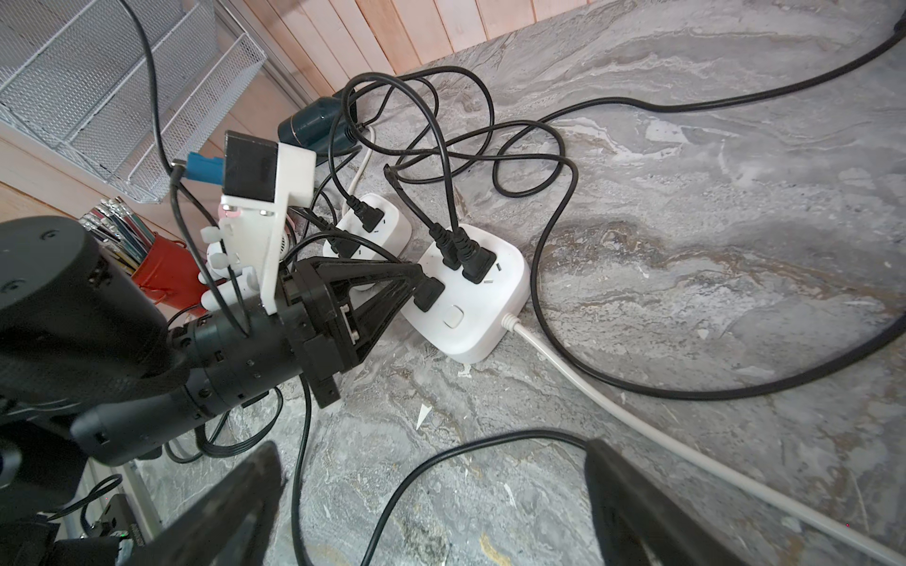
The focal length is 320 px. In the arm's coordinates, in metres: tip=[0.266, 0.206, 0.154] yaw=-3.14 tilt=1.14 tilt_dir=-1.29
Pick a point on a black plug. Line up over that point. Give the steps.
Black plug: pixel (476, 258)
Going straight down, the gripper lands at: (553, 486)
Gap right in the picture ≈ -0.020 m
Gap up in the picture ≈ 0.141 m
Picture right, in the arm's axes = (cos(yaw), sin(yaw)) = (cos(-3.14), sin(-3.14)) = (-1.000, -0.002)
Picture up, in the arm's axes = (-sin(yaw), cos(yaw)) = (0.002, -1.000)
Move = gap right · picture right + gap up · picture up = -0.020 · (-1.000, -0.002) + 0.141 · (0.002, -1.000) = (0.020, -0.141) m
Target = tip + move = (0.266, 0.206) + (0.020, -0.141) = (0.286, 0.065) m
Distance to move = √(0.020² + (-0.141)²) = 0.142 m
Already lined up (within 0.02 m)? 0.142 ≥ 0.02, so no
